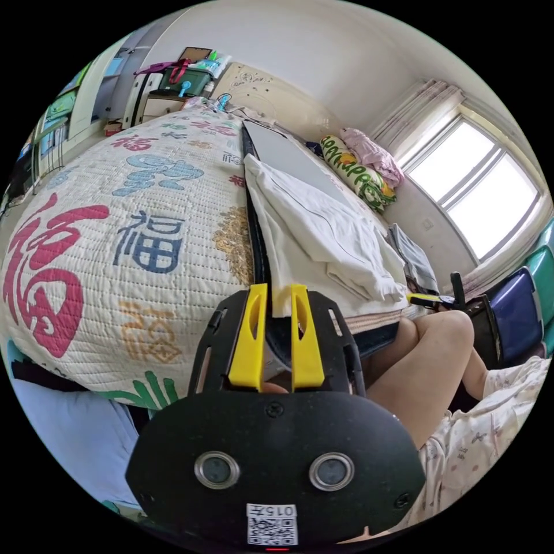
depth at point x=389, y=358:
37.7 cm.
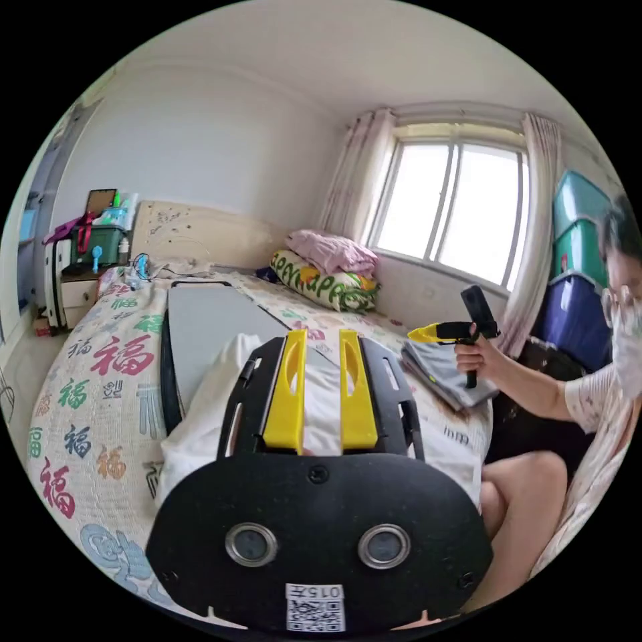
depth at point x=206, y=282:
124.2 cm.
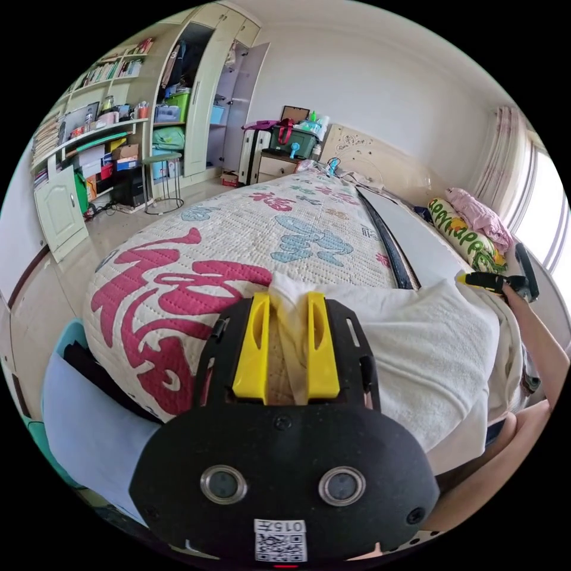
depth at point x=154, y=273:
14.0 cm.
